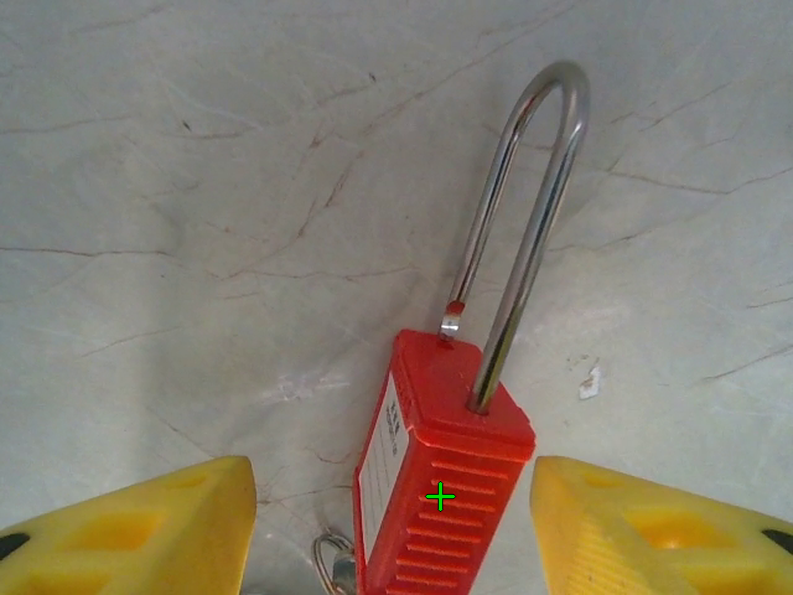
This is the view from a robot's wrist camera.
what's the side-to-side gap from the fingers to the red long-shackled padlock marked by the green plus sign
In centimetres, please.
0.8 right
